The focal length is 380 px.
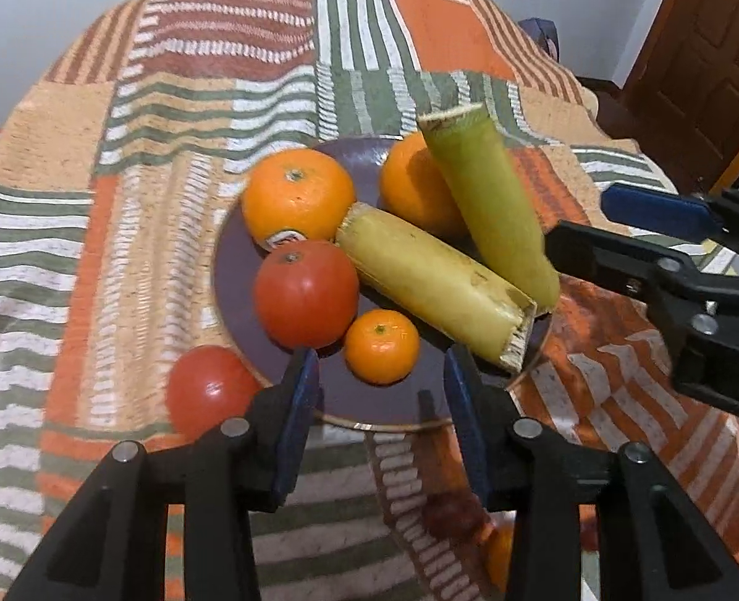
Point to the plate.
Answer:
(382,410)

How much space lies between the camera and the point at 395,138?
0.804 ft

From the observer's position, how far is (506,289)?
16.2 cm

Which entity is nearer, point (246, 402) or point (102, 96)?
point (246, 402)

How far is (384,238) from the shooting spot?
7.07 inches

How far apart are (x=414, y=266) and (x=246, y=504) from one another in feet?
0.42

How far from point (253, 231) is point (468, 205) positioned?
0.357 feet

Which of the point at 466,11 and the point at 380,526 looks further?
the point at 466,11

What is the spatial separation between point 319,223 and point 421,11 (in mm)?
371

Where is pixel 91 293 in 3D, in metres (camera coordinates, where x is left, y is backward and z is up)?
(0.177, -0.196, -0.001)

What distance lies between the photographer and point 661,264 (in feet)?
0.27

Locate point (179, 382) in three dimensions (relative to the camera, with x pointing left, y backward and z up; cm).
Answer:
(7.6, -13.7, -3.4)

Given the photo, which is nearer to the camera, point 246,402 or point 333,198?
point 246,402

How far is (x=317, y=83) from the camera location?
0.28 m

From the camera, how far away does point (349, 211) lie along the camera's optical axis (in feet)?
0.63

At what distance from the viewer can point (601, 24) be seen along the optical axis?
1.21 metres

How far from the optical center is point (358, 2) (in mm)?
348

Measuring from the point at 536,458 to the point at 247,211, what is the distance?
0.17 m

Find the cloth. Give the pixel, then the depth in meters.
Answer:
(73, 231), 0.206 meters
